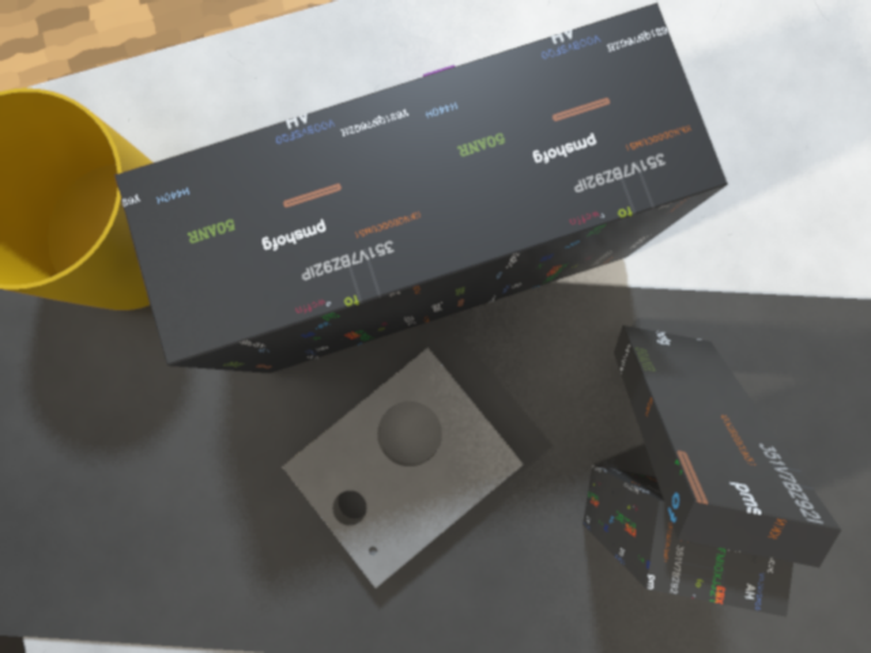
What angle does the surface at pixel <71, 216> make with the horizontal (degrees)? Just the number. 0
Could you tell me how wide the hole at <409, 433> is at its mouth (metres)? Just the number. 0.04
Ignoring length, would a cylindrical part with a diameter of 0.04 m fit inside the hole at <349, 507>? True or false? false
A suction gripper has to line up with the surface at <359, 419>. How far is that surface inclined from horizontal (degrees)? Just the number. 0
